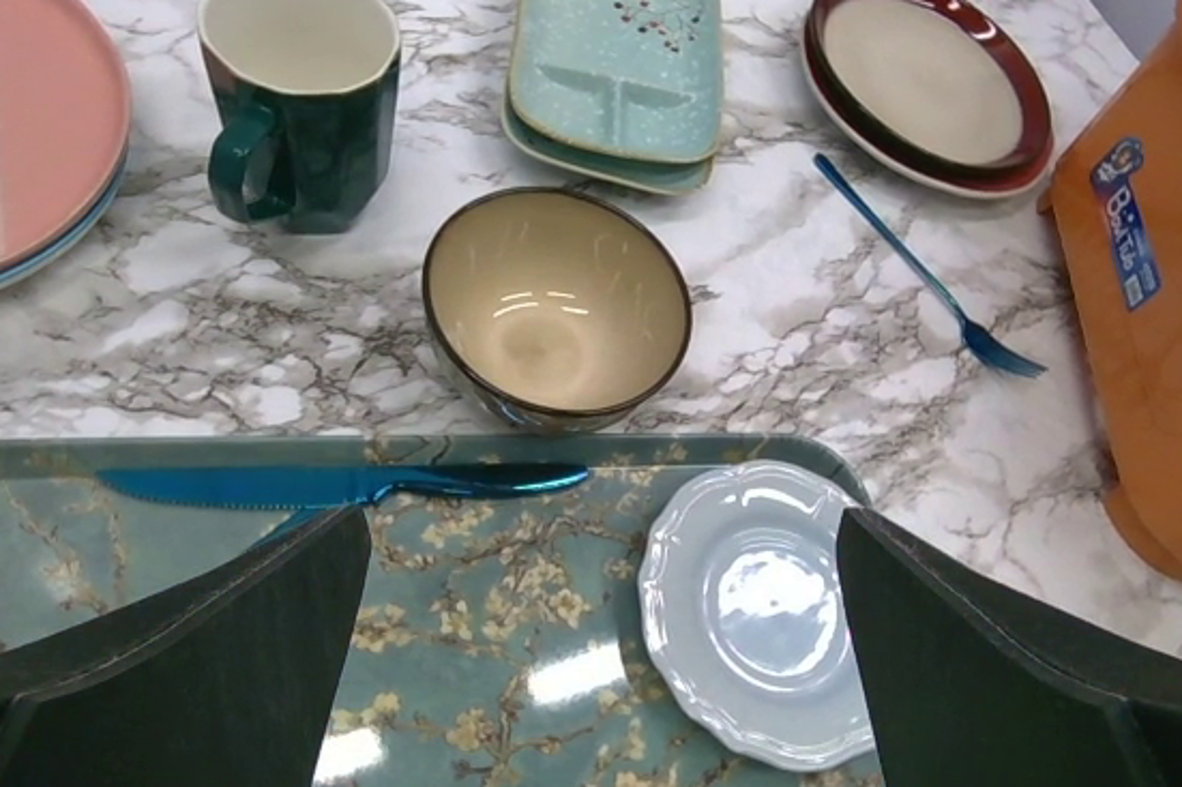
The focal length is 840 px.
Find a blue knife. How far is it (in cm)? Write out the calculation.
Position in the image: (271, 487)
Opposite edges: (114, 489), (573, 485)
Size in pixels = √((573 − 114)² + (489 − 485)²) = 459 px
Real size ≈ 20.3 cm
Distance from the camera = focal length × real size ÷ size in pixels = 840 × 20.3 ÷ 459 = 37.2 cm
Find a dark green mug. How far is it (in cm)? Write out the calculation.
Position in the image: (299, 41)
Opposite edges: (215, 98), (395, 98)
Size in pixels = 395 − 215 = 180 px
Real size ≈ 7.7 cm
Distance from the camera = focal length × real size ÷ size in pixels = 840 × 7.7 ÷ 180 = 35.9 cm
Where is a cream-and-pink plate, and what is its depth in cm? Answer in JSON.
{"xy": [37, 88], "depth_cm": 41.0}
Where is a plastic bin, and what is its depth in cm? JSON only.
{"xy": [1172, 196], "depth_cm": 49.2}
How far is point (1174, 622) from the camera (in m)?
0.497
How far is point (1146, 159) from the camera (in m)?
0.517
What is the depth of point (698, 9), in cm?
57.7
